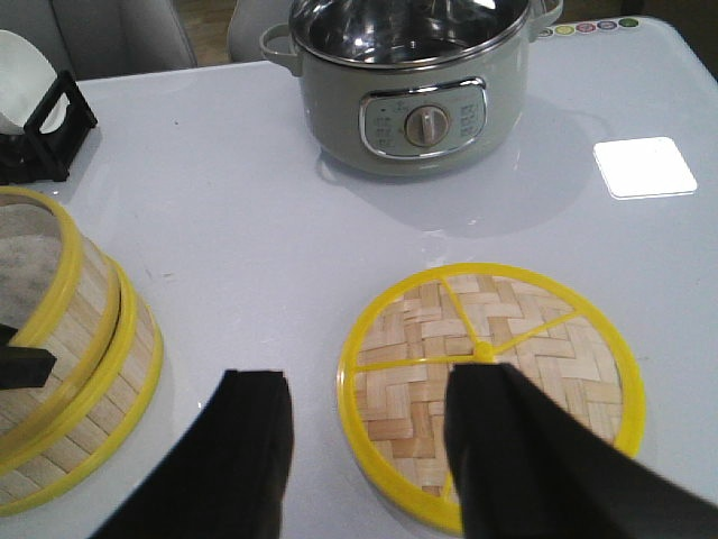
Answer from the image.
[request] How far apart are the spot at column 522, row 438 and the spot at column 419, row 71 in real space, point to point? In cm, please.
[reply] 43.2 cm
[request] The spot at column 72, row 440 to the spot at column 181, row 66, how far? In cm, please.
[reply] 58.4 cm
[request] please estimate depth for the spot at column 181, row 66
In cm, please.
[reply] 80.8 cm
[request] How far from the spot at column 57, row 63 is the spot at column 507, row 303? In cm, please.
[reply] 85.8 cm
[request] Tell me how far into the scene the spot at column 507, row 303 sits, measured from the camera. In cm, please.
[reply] 44.0 cm
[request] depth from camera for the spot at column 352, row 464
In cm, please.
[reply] 40.0 cm
